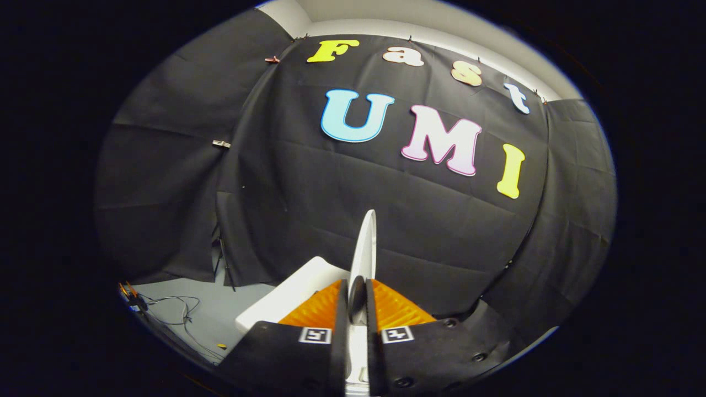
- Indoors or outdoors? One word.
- Indoors
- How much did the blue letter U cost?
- Can't tell from the photo.
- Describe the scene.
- A fisheye view shows a gripper with orange parts and two black-and-white marker tags, holding a thin white object upright. Behind it, black cloth hangs as a backdrop with colourful letters spelling "Fast UMI". A white object lies behind the gripper, and some cables are on a grey surface at the lower left.
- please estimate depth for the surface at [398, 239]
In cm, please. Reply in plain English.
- The surface at [398, 239] lies at roughly 76.8cm from the camera.
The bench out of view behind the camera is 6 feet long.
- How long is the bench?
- The bench is 6 feet long.
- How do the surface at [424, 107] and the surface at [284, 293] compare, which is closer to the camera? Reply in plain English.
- Of the surface at [424, 107] and the surface at [284, 293], the camera is closer to the surface at [284, 293].
